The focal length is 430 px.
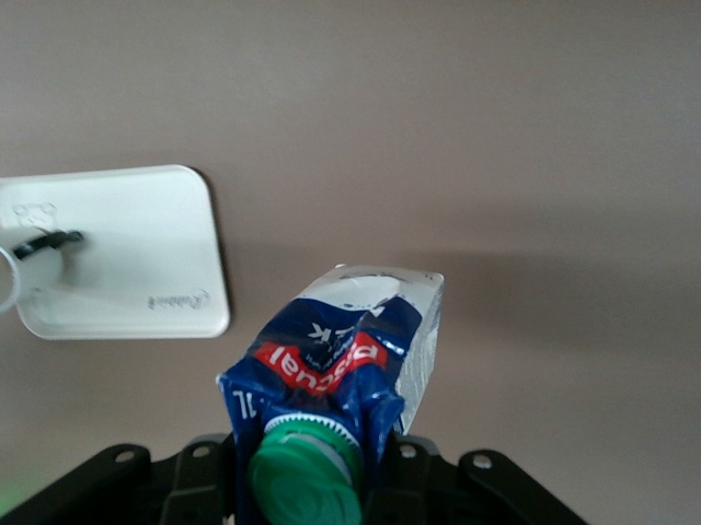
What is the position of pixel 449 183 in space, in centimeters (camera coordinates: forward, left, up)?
(46.3, -10.5, 8.9)

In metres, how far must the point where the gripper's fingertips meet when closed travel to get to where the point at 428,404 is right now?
0.415

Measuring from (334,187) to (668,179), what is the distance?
0.349 m

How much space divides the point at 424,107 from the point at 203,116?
24.7cm

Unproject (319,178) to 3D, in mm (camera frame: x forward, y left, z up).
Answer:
(481, 39, 97)

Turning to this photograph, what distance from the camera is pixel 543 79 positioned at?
42.1 centimetres

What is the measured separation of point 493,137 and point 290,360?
0.385m

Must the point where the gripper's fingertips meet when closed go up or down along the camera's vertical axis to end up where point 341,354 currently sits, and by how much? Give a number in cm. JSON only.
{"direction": "up", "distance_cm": 2.9}

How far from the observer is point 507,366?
516 millimetres

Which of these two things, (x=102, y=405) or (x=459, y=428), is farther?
(x=102, y=405)

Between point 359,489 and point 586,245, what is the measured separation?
0.439 m

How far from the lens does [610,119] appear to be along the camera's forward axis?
42.4 centimetres

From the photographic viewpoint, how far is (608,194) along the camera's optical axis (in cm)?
44.4

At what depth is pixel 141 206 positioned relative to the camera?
1.702 ft

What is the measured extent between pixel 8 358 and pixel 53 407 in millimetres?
97

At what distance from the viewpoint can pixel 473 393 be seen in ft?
1.747

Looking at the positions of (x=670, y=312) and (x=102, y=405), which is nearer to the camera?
(x=670, y=312)

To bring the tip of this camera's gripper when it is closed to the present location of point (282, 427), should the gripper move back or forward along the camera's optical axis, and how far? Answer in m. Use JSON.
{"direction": "back", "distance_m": 0.048}

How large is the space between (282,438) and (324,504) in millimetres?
20

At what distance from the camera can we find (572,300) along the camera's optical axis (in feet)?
1.580

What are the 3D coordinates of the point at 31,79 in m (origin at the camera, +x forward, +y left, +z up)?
(0.493, 0.378, 0.217)

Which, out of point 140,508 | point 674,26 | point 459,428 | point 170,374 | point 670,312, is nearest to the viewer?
point 140,508

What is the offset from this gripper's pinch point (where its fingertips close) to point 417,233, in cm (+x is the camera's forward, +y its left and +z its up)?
(32.0, -8.4, 9.5)

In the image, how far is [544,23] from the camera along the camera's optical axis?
0.407 metres

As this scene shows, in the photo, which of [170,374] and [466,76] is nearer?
[466,76]

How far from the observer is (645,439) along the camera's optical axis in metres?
0.519

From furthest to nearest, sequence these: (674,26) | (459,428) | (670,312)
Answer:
(459,428) → (670,312) → (674,26)
